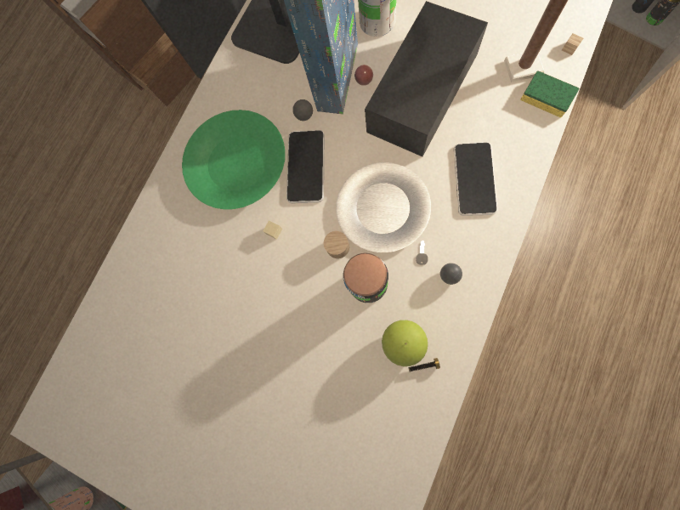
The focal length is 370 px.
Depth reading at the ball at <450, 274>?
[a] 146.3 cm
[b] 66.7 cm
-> b
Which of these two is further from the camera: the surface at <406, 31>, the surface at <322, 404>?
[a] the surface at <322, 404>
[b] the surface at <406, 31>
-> b
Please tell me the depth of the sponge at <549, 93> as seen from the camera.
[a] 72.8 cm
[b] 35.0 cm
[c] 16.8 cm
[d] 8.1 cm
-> a
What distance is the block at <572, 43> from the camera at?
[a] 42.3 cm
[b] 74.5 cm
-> b
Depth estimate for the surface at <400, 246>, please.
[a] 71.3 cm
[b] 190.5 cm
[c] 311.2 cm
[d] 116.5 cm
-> a
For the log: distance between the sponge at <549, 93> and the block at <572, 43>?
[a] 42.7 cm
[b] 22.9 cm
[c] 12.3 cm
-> c
